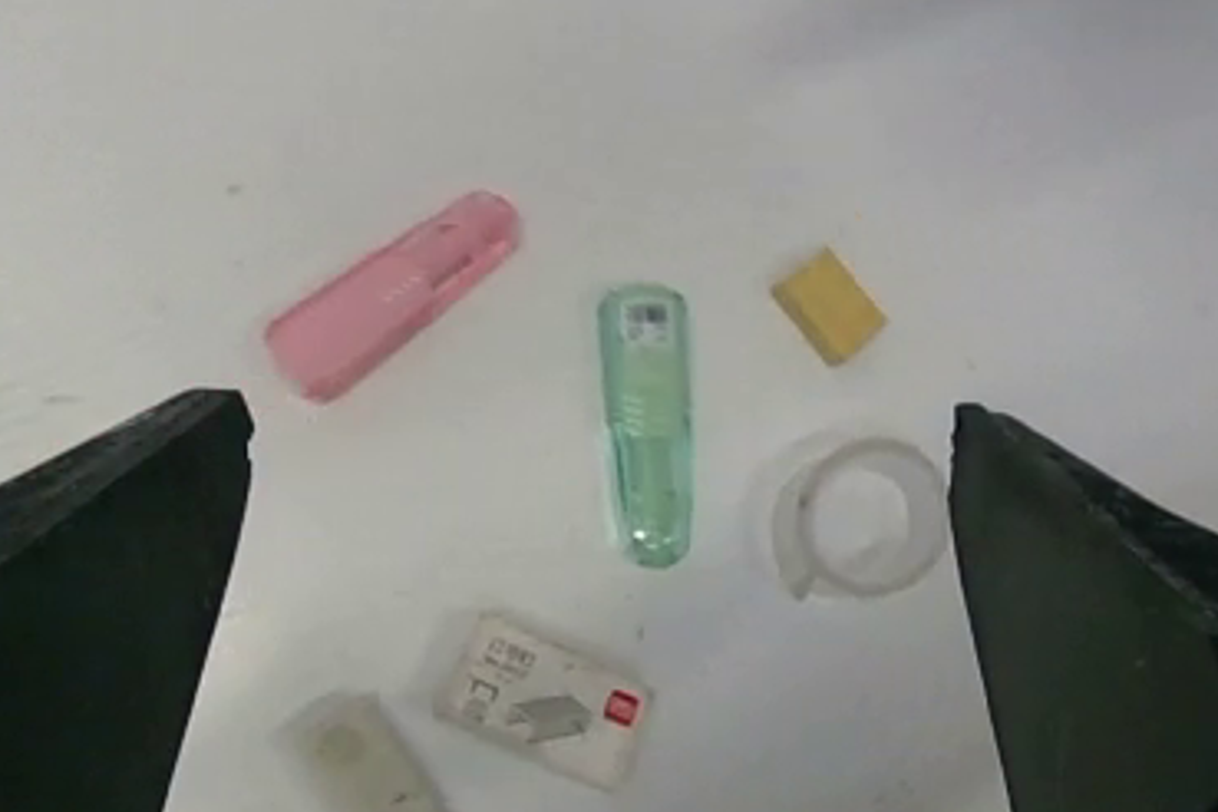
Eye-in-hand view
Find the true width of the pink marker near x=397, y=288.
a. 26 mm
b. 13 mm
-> a. 26 mm
